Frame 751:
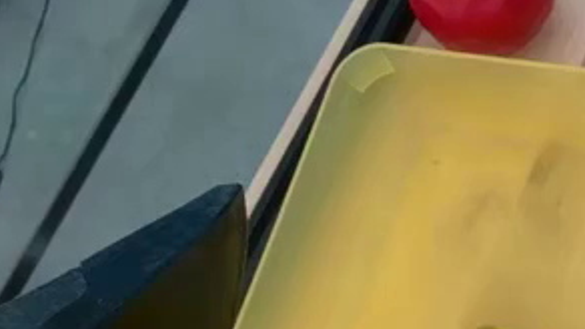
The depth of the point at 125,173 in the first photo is 172 centimeters.
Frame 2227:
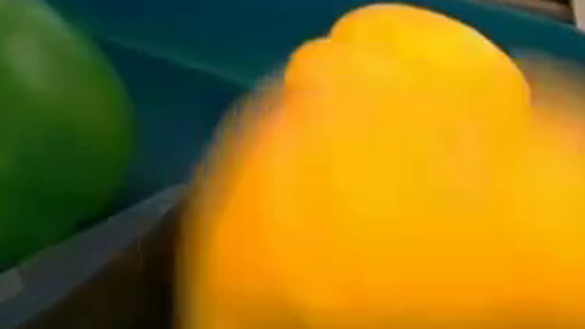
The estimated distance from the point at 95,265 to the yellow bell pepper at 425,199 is 4 centimeters.
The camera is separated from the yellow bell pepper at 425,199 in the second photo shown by 9 centimeters.
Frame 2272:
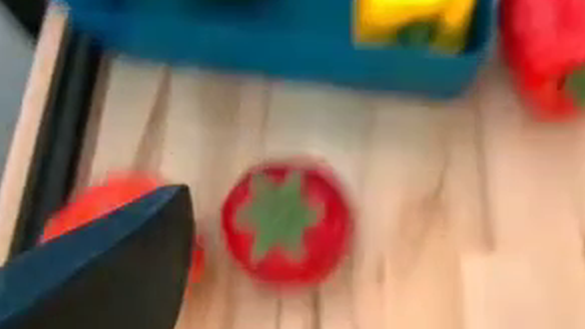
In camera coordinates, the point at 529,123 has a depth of 39 centimeters.
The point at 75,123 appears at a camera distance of 41 centimeters.
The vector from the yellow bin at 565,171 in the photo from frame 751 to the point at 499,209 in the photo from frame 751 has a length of 3 centimeters.
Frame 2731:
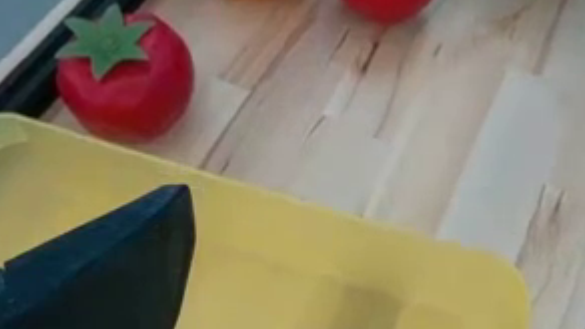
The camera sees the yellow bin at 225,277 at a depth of 33 centimeters.
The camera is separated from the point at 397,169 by 36 centimeters.
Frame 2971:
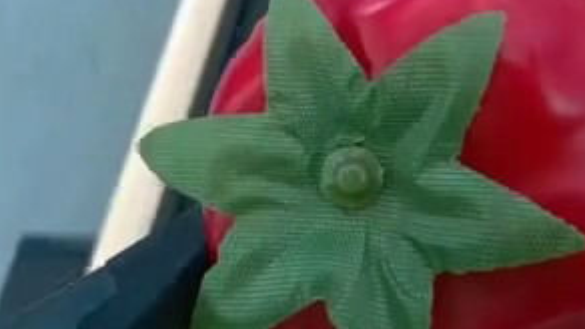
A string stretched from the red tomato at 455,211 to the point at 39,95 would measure 125 centimeters.
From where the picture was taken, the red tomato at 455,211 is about 7 centimeters away.
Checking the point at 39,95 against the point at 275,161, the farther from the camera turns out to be the point at 39,95.
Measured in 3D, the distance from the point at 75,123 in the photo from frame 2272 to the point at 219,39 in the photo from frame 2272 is 11 centimeters.
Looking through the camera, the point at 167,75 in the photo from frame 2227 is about 26 centimeters away.
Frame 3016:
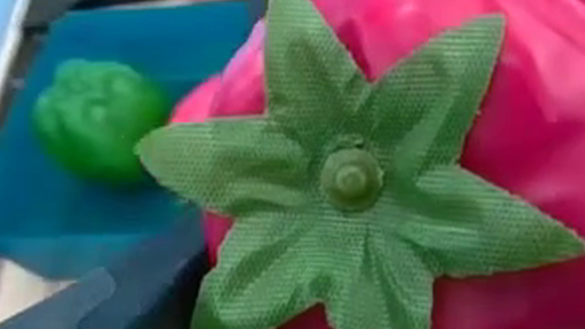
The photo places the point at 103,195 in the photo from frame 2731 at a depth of 34 centimeters.
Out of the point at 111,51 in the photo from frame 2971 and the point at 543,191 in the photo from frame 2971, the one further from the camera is the point at 111,51 in the photo from frame 2971.
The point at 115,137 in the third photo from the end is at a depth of 35 centimeters.
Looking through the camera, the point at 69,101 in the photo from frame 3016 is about 41 centimeters away.
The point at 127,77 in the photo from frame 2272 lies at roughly 43 centimeters from the camera.
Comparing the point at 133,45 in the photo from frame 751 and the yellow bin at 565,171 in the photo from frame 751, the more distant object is the point at 133,45 in the photo from frame 751.
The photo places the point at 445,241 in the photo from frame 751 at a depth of 29 centimeters.
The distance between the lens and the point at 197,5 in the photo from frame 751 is 179 centimeters.
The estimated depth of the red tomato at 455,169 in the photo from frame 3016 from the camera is 7 centimeters.
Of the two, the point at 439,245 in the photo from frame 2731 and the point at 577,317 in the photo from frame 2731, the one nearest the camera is the point at 439,245 in the photo from frame 2731.
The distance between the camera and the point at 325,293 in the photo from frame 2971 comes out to 7 centimeters.
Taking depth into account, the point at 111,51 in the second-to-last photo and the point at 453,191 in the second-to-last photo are 120 centimeters apart.
